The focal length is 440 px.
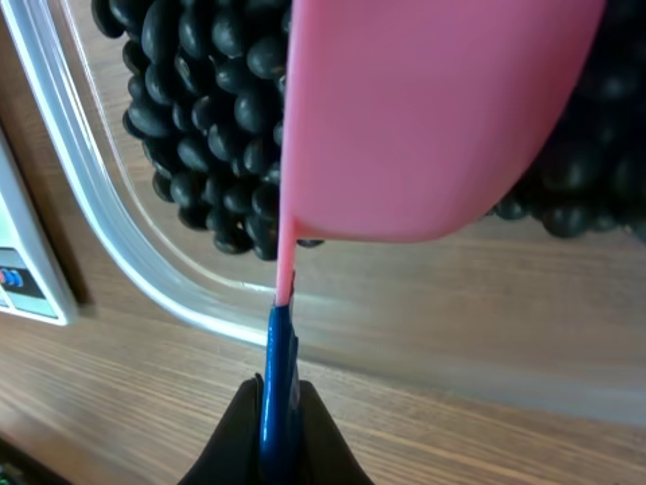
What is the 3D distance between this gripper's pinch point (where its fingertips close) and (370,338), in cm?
8.5

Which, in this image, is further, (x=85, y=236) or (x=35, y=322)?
(x=35, y=322)

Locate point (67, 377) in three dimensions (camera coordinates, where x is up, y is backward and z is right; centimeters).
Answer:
(-11.4, -34.7, -21.5)

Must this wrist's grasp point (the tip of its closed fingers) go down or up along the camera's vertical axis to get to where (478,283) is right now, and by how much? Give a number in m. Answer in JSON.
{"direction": "up", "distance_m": 0.022}

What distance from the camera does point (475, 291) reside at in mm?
146

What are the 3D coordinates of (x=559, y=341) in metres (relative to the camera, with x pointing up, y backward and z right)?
(-0.030, -0.140, 0.071)

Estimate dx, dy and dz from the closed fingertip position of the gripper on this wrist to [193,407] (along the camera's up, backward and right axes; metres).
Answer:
(-0.068, -0.170, -0.071)

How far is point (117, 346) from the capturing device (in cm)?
28.0

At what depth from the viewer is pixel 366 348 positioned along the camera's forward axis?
0.177 metres

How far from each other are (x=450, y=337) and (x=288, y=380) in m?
0.095

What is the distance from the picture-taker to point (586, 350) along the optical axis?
5.40 inches

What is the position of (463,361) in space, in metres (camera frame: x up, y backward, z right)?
(-0.042, -0.159, 0.049)

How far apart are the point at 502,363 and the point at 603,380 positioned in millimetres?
27

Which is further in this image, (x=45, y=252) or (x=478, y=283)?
(x=45, y=252)

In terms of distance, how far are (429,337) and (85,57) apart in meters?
0.183

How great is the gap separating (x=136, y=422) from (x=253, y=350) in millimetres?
169

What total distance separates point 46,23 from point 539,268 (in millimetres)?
216

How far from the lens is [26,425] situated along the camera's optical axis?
0.473 metres

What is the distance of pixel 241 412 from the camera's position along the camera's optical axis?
0.075 metres

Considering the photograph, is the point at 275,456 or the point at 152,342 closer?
the point at 275,456

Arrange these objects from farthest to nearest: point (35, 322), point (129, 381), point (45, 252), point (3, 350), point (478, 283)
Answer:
point (3, 350), point (35, 322), point (129, 381), point (45, 252), point (478, 283)

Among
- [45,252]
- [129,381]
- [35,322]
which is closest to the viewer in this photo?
[45,252]

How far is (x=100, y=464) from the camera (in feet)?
1.301

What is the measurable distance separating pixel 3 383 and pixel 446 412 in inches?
19.67

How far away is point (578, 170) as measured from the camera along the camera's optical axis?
0.077 m

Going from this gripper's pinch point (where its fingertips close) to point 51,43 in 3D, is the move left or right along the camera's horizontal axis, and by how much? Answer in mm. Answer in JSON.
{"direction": "left", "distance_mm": 112}

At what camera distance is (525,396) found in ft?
0.503
